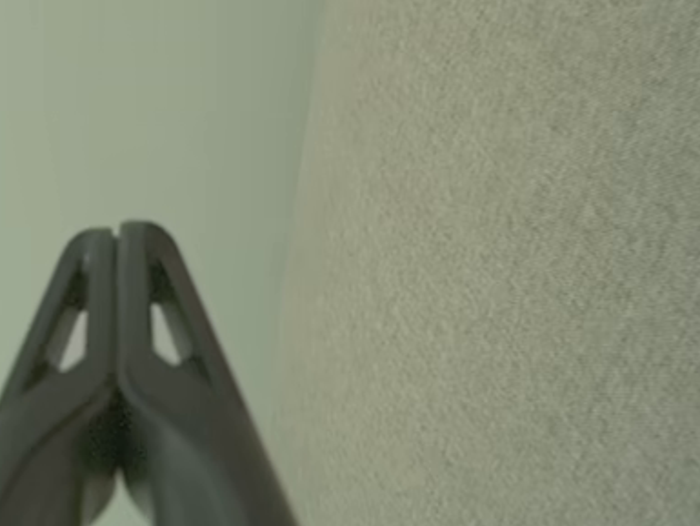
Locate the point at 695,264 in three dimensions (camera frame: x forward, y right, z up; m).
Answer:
(0.202, 0.065, 0.000)

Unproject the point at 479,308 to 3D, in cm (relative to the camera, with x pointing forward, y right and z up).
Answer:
(28.4, 3.5, -1.3)

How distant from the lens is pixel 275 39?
76.7 centimetres

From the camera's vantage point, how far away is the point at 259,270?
0.90 m

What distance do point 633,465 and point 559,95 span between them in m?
0.09

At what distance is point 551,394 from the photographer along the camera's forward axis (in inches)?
9.99

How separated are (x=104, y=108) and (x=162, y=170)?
0.09m

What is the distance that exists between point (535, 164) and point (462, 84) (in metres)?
0.05

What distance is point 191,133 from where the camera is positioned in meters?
0.79

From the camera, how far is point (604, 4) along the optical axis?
0.22 meters

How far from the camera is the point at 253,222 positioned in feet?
2.85

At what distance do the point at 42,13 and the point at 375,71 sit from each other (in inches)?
16.89

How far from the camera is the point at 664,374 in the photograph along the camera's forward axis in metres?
0.21

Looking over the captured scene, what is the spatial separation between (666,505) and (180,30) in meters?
0.60

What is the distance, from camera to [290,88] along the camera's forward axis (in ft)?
2.61

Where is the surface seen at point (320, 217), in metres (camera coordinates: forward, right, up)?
(0.439, -0.014, 0.021)

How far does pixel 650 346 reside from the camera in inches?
8.59
